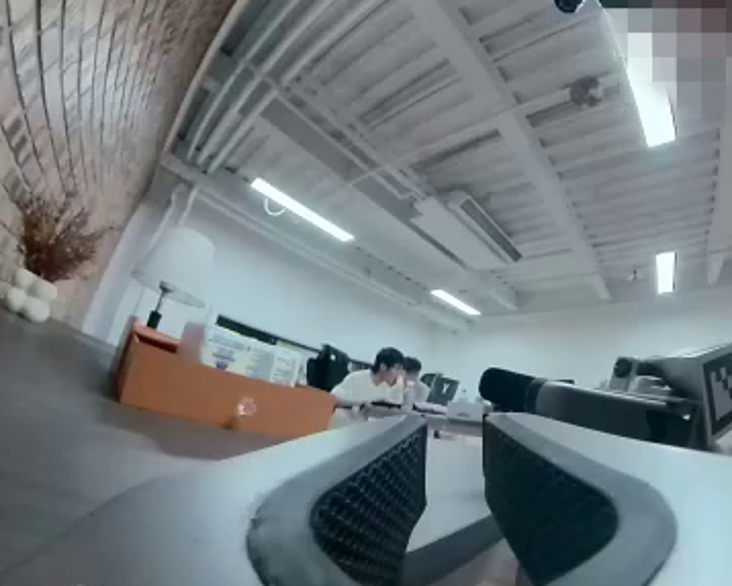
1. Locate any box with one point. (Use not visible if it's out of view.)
x=205, y=393
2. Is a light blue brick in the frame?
No.
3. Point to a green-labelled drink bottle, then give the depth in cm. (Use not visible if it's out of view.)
not visible
